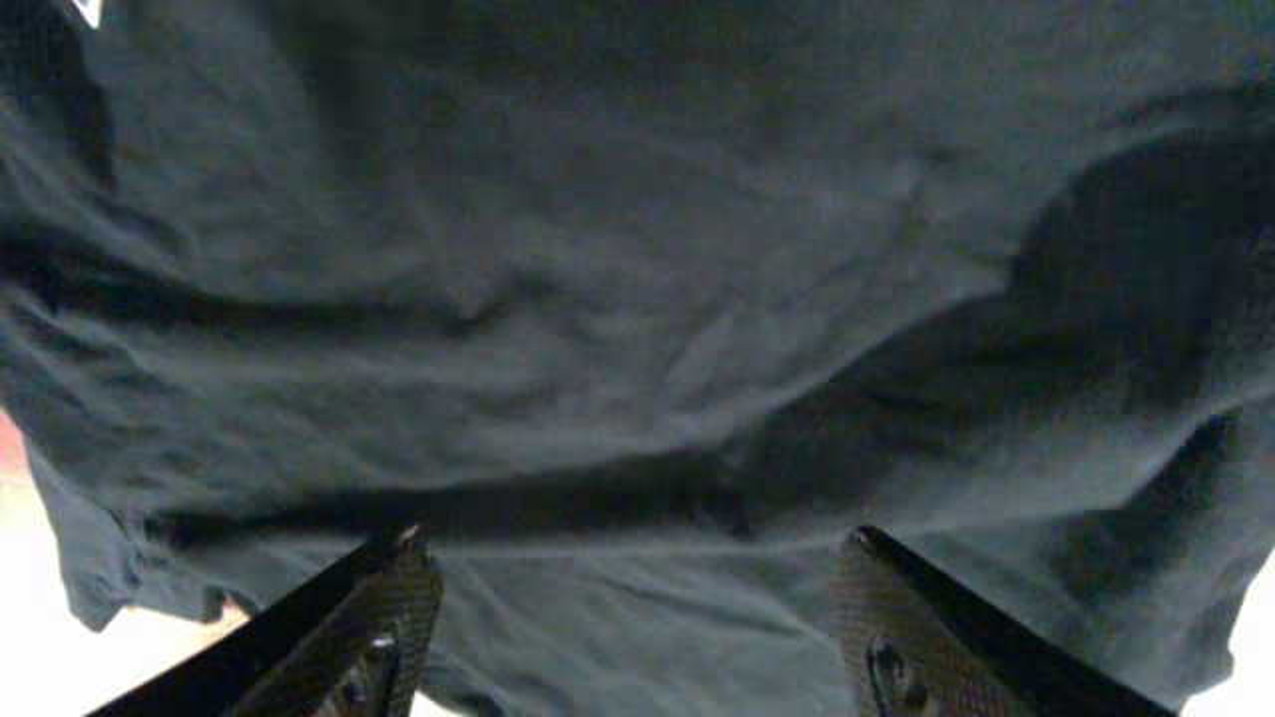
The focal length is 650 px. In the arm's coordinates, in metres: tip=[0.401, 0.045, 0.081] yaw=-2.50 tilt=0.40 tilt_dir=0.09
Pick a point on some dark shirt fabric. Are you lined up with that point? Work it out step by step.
Dark shirt fabric: at (648, 289)
Where the gripper would land: (744, 413)
Gap right in the image ≈ -0.028 m
Gap up in the image ≈ 0.033 m
Image right, in the arm's axes = (cos(yaw), sin(yaw)) = (cos(-2.50), sin(-2.50)) = (-0.801, -0.598)
Image up, in the arm's axes = (-sin(yaw), cos(yaw)) = (0.598, -0.801)
Move = gap right × image right + gap up × image up = -0.028 × (-0.801, -0.598) + 0.033 × (0.598, -0.801) = (0.042, -0.010) m
New position = tip + move = (0.401, 0.045) + (0.042, -0.010) = (0.443, 0.035) m
Length of the move = √(0.042² + (-0.010)²) = 0.043 m
Lined up (within 0.02 m)? 0.043 ≥ 0.02, so no
